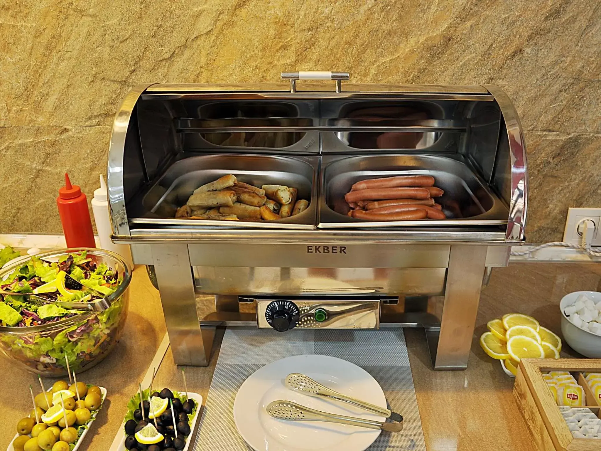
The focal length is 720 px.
Which has the larger distance to the camera, the white squeeze bottle at [106, 223] or the cooked sausage at [387, 194]? Tell me briefly.
the white squeeze bottle

farther from camera: the metal serving pan at [445, 173] or the stainless steel chafing dish? Answer in a sentence.
The metal serving pan is the more distant one.

To grasp the salad serving tong at [324, 416], what opening width is needed? Tell me briefly.
Approximately 4.4 cm.

Which is the longer object end to end, the stainless steel chafing dish or the metal serving tong at [324, 416]? Answer in a sentence.
bigger is the stainless steel chafing dish

